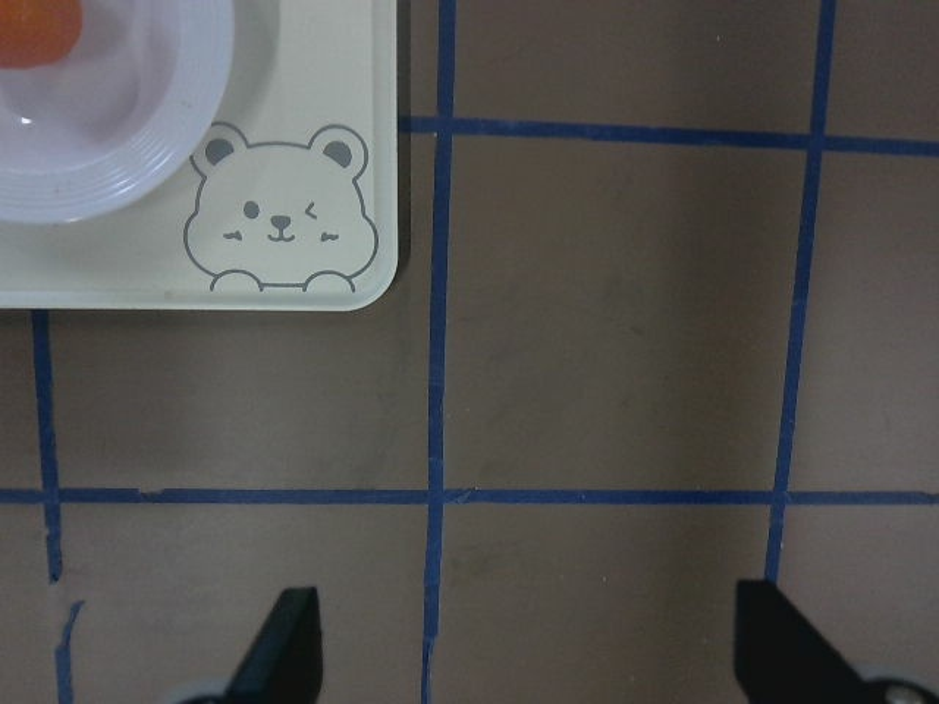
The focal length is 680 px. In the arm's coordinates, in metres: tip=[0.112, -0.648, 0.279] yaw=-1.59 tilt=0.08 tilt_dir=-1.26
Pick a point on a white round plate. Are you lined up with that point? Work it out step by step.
White round plate: at (99, 125)
Going straight down, the gripper lands at: (460, 404)
Offset right in the picture: about -0.208 m
Offset up in the picture: about 0.176 m
Picture right, in the arm's axes = (cos(yaw), sin(yaw)) = (cos(-1.59), sin(-1.59)) = (-0.019, -1.000)
Picture up, in the arm's axes = (-sin(yaw), cos(yaw)) = (1.000, -0.019)
Move = offset right * picture right + offset up * picture up = -0.208 * (-0.019, -1.000) + 0.176 * (1.000, -0.019) = (0.180, 0.205) m
Goal = tip + move = (0.112, -0.648) + (0.180, 0.205) = (0.292, -0.443) m
Length of the move = sqrt(0.180^2 + 0.205^2) = 0.273 m
Lined up (within 0.02 m)? 0.273 >= 0.02, so no
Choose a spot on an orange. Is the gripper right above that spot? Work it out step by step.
Orange: at (40, 30)
Going straight down, the gripper lands at: (460, 404)
Offset right in the picture: about -0.216 m
Offset up in the picture: about 0.215 m
Picture right, in the arm's axes = (cos(yaw), sin(yaw)) = (cos(-1.59), sin(-1.59)) = (-0.019, -1.000)
Picture up, in the arm's axes = (-sin(yaw), cos(yaw)) = (1.000, -0.019)
Move = offset right * picture right + offset up * picture up = -0.216 * (-0.019, -1.000) + 0.215 * (1.000, -0.019) = (0.219, 0.212) m
Goal = tip + move = (0.112, -0.648) + (0.219, 0.212) = (0.331, -0.436) m
Length of the move = sqrt(0.219^2 + 0.212^2) = 0.305 m
Lined up (within 0.02 m)? 0.305 >= 0.02, so no
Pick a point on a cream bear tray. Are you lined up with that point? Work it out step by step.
Cream bear tray: at (279, 216)
Going straight down, the gripper lands at: (460, 404)
Offset right in the picture: about -0.107 m
Offset up in the picture: about 0.122 m
Picture right, in the arm's axes = (cos(yaw), sin(yaw)) = (cos(-1.59), sin(-1.59)) = (-0.019, -1.000)
Picture up, in the arm's axes = (-sin(yaw), cos(yaw)) = (1.000, -0.019)
Move = offset right * picture right + offset up * picture up = -0.107 * (-0.019, -1.000) + 0.122 * (1.000, -0.019) = (0.124, 0.105) m
Goal = tip + move = (0.112, -0.648) + (0.124, 0.105) = (0.236, -0.543) m
Length of the move = sqrt(0.124^2 + 0.105^2) = 0.162 m
Lined up (within 0.02 m)? 0.162 >= 0.02, so no
